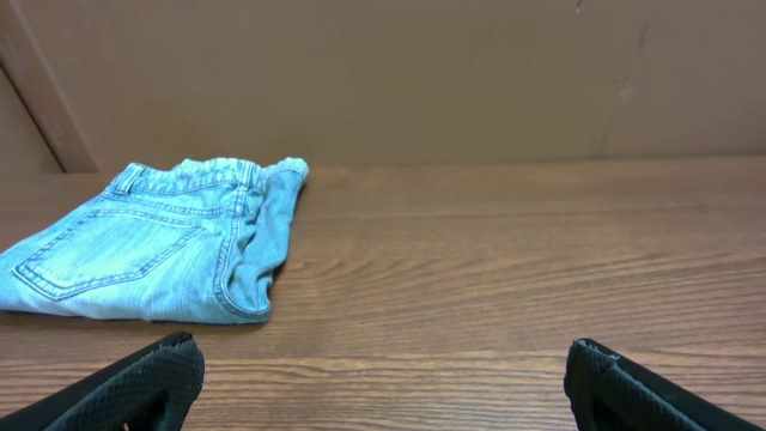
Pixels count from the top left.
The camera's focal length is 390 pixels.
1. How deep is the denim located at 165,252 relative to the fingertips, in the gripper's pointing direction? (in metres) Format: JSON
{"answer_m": 0.239}
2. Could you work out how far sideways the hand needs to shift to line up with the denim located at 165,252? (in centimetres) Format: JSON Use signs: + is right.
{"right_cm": -20.5}
